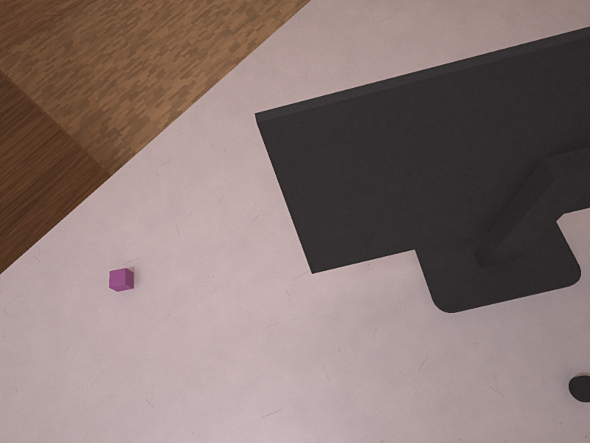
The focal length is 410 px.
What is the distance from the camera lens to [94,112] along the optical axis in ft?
6.580

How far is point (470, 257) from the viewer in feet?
2.102

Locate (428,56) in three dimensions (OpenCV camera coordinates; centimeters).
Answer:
(26.5, -32.8, 82.6)

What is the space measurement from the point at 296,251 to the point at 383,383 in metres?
0.242

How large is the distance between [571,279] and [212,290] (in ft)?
1.806

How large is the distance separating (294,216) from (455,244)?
35.3 cm

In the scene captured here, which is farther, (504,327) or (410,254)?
(410,254)

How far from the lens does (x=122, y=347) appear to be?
0.673 meters

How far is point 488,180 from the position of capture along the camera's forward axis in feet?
1.387

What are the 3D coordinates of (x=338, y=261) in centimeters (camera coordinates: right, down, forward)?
(5.9, 5.3, 55.4)

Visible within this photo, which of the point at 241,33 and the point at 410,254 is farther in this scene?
the point at 241,33

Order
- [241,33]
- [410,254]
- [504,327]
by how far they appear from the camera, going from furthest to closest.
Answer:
[241,33]
[410,254]
[504,327]

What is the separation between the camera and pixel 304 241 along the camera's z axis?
0.471m

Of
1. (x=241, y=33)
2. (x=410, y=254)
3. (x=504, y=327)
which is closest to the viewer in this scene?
(x=504, y=327)

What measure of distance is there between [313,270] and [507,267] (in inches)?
11.90

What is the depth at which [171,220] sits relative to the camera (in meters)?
0.757

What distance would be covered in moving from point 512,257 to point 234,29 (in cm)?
190.9

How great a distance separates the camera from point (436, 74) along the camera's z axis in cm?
26.8

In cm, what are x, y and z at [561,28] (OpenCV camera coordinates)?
(51.9, -37.5, 80.7)

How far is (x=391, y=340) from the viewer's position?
617 mm

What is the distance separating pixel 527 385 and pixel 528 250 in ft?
0.640

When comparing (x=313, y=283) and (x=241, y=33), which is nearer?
(x=313, y=283)

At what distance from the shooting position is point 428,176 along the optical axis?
1.275ft
